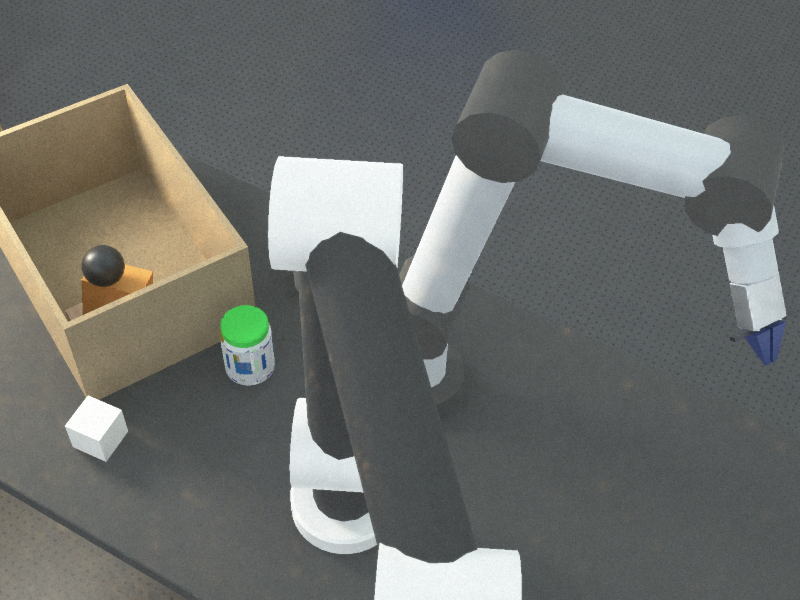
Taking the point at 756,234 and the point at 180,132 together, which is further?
the point at 180,132

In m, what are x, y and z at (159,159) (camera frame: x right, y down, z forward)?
(-0.358, -0.209, 1.726)

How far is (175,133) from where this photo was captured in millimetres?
2879

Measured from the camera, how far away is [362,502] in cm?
141.9

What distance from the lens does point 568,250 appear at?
8.750ft

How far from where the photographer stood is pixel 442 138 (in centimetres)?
288.8

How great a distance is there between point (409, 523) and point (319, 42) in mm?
2343

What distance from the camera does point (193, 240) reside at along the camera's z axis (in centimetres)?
176.0

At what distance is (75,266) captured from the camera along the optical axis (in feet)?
5.674

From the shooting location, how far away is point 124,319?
1501 millimetres

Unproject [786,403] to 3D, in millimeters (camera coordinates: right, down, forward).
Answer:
(807, 216, 2417)

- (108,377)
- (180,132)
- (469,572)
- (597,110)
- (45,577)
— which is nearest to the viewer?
(469,572)

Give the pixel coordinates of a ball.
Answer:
[103, 266]

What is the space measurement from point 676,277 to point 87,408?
5.013 feet

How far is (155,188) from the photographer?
1832 mm

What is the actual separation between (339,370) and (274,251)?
0.419ft

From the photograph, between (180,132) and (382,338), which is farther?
(180,132)

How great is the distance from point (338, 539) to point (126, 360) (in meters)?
0.387
